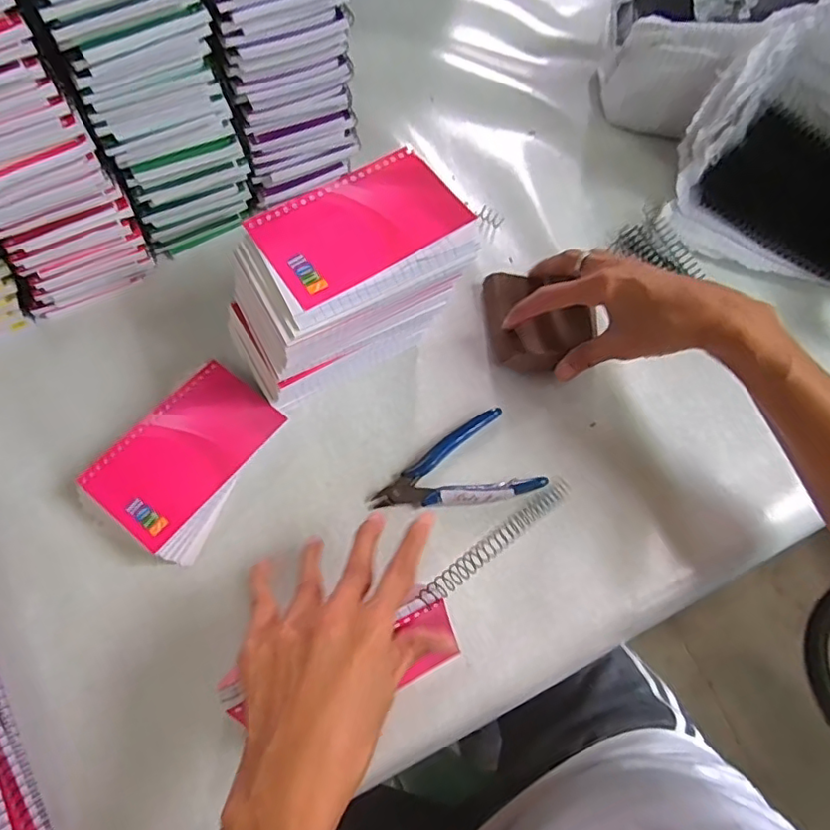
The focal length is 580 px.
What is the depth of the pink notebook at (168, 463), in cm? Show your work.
Opposite edges: (250, 385), (124, 531)
True span across the line of sight: about 13.8 cm
Apparent span = sqrt((250 - 124)^2 + (531 - 385)^2) = 193 px
Distance = focal length * true span / apparent span = 580 * 13.8 / 193 = 41.5 cm
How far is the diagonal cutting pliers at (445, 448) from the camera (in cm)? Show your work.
Opposite edges: (368, 505), (501, 414)
True span across the line of sight: about 11.9 cm
Apparent span = sqrt((501 - 368)^2 + (505 - 414)^2) = 161 px
Distance = focal length * true span / apparent span = 580 * 11.9 / 161 = 42.9 cm
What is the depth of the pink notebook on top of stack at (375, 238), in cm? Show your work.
Opposite edges: (291, 314), (475, 212)
True span across the line of sight: about 13.7 cm
Apparent span = sqrt((475 - 291)^2 + (314 - 212)^2) = 210 px
Distance = focal length * true span / apparent span = 580 * 13.7 / 210 = 37.8 cm
